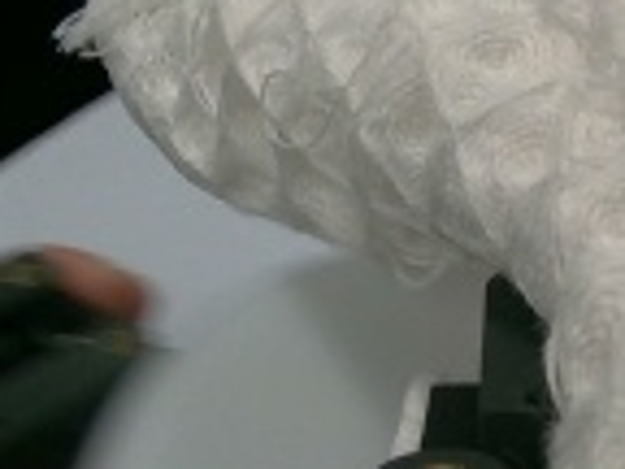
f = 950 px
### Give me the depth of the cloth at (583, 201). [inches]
3.3 inches

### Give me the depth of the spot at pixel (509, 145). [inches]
3.7 inches

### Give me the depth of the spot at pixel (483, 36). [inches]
4.1 inches

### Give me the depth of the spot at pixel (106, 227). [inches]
17.5 inches

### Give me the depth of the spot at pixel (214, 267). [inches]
15.2 inches

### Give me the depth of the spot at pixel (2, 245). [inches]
18.3 inches

